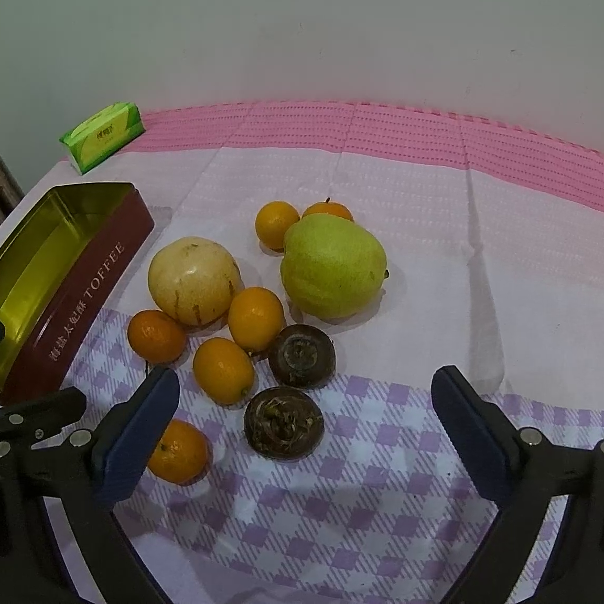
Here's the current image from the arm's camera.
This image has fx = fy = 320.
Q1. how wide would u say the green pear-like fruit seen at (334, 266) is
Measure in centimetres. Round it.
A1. 7

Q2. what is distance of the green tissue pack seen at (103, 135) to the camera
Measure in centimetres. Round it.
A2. 40

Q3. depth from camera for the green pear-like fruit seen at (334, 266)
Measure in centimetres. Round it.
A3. 17

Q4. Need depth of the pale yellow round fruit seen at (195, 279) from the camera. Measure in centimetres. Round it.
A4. 19

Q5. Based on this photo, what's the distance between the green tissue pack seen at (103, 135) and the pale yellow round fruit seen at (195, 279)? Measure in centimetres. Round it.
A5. 39

